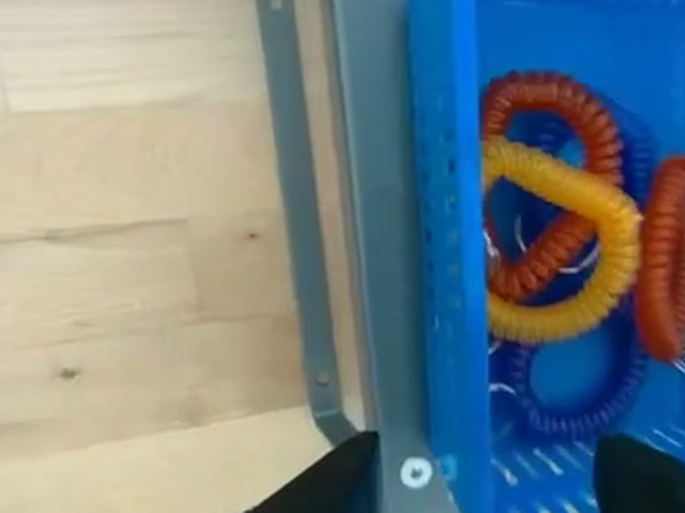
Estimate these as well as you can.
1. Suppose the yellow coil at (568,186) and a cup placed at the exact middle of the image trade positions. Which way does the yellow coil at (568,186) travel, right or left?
left
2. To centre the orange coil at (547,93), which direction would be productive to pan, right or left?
right
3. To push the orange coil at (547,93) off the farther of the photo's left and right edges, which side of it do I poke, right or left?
right
